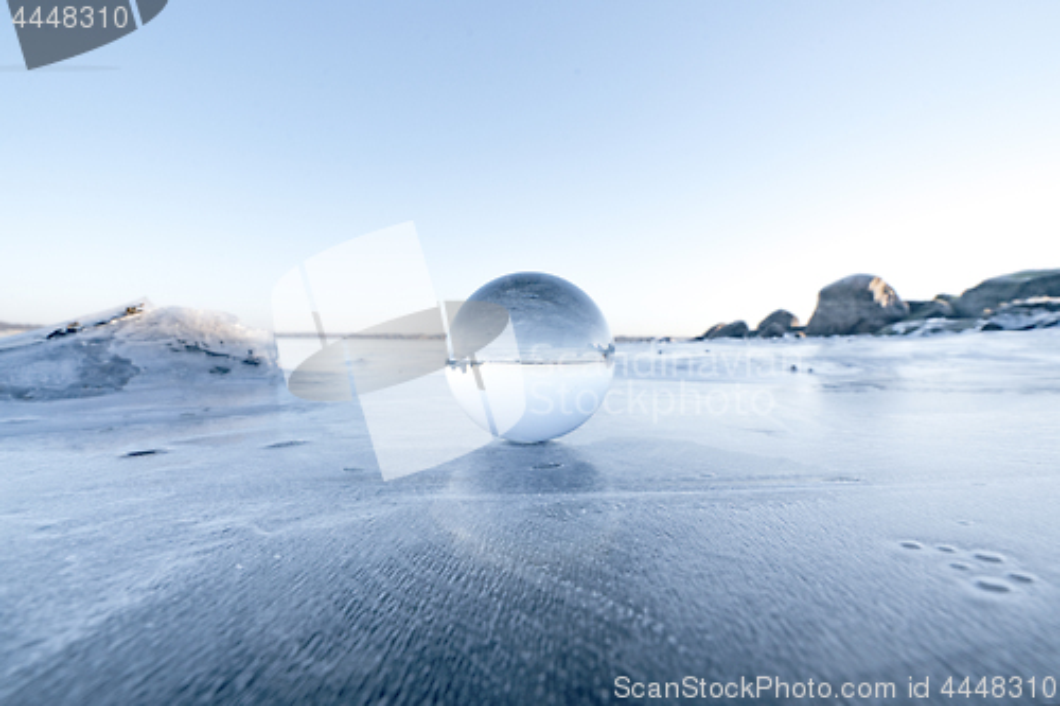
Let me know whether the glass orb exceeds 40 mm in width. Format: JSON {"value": true}
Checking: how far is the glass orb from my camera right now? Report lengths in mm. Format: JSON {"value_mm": 223}
